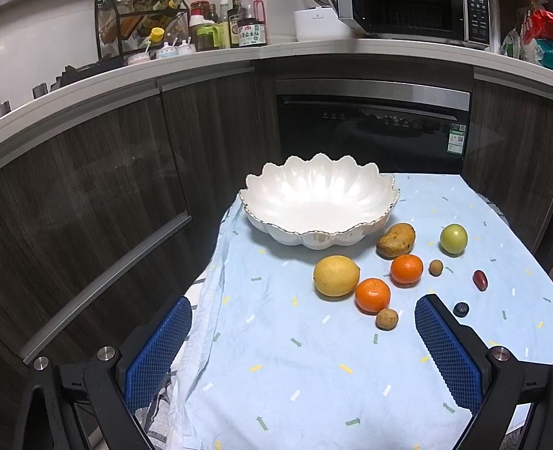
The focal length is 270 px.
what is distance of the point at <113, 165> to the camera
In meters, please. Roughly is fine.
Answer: 0.48 meters
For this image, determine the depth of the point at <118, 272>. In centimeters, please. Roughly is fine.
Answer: 55 centimeters
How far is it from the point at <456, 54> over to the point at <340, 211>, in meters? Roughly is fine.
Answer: 0.48 meters
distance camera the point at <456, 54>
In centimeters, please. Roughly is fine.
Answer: 44 centimeters
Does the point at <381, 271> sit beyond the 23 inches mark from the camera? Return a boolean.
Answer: false
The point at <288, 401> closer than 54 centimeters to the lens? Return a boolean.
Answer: true
